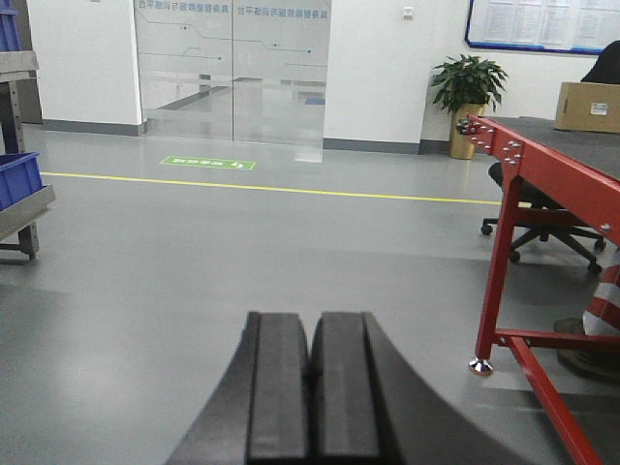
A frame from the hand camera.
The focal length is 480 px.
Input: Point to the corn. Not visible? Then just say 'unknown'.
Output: unknown
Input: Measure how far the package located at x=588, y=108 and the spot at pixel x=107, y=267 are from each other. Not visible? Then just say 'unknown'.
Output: 1.98 metres
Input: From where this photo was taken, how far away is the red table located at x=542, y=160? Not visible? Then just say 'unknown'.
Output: 1.25 metres
